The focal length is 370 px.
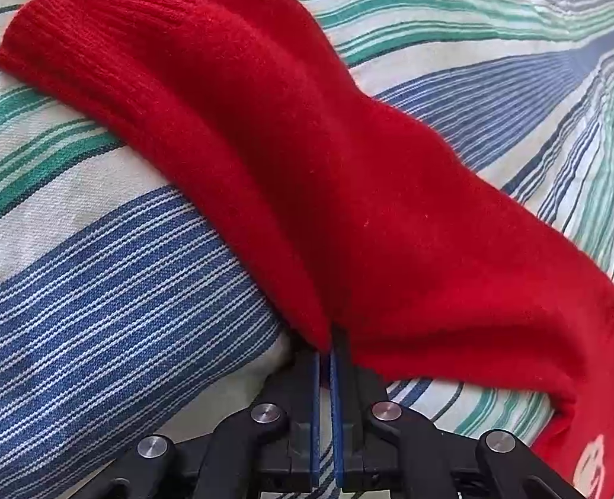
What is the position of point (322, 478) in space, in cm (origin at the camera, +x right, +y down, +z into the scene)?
(0.4, 6.9, 9.5)

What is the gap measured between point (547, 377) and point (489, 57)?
195 mm

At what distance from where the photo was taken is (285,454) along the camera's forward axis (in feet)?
0.222

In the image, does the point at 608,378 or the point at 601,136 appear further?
the point at 601,136

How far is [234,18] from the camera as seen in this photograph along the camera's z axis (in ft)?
0.284

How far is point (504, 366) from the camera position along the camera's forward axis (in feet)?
0.474

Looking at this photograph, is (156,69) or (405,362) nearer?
(156,69)

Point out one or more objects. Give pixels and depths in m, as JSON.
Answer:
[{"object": "bed", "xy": [28, 297], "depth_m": 0.065}]

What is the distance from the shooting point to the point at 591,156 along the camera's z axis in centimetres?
29.9

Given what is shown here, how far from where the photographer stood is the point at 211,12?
0.275 ft

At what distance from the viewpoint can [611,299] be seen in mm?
236

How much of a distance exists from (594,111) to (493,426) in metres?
0.500

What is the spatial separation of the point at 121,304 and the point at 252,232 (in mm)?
37

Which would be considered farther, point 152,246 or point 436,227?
point 436,227

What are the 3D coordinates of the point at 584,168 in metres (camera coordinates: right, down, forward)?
(0.269, -0.078, 0.273)

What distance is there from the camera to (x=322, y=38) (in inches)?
4.09

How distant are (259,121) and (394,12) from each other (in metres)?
0.109

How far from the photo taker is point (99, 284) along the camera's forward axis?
0.243 ft
